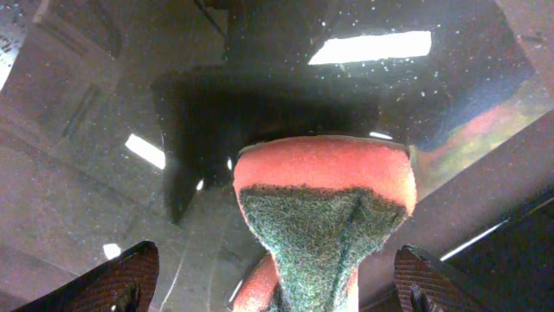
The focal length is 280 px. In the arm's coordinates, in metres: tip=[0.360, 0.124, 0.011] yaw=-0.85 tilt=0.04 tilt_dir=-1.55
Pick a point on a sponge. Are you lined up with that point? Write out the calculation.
Sponge: at (325, 186)
Spot straight below the gripper: (274, 256)
Error right in the image ≈ 0.012 m
Error up in the image ≈ 0.036 m
Image right, in the arm's axes = (cos(yaw), sin(yaw)) = (cos(-0.85), sin(-0.85)) = (0.660, -0.751)
Image up, in the arm's axes = (-sin(yaw), cos(yaw)) = (0.751, 0.660)
Move = error right × image right + error up × image up = 0.012 × (0.660, -0.751) + 0.036 × (0.751, 0.660) = (0.035, 0.015) m
Target = tip + move = (0.360, 0.124) + (0.035, 0.015) = (0.395, 0.139) m
Length of the move = √(0.035² + 0.015²) = 0.038 m
Lined up (within 0.02 m)? 0.038 ≥ 0.02, so no
